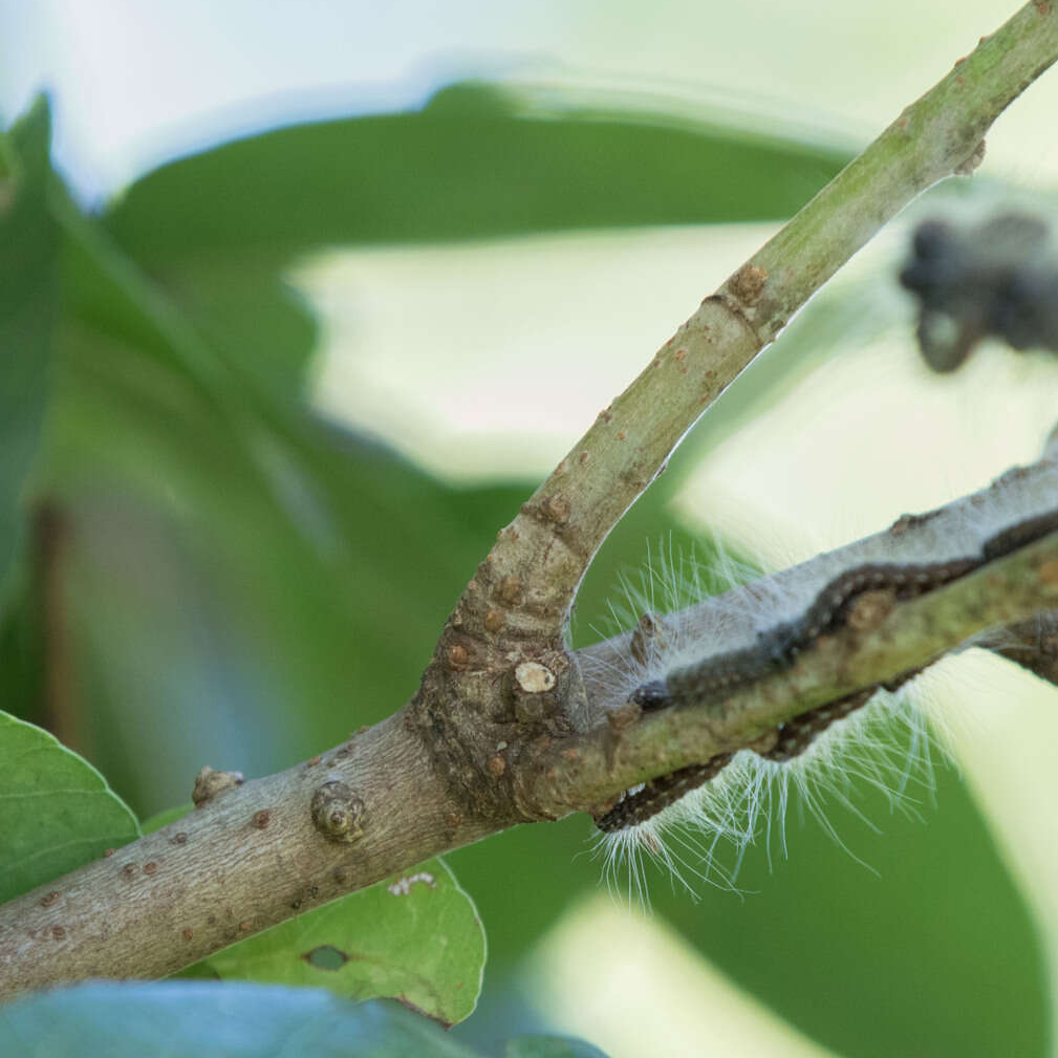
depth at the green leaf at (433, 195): 0.230 m
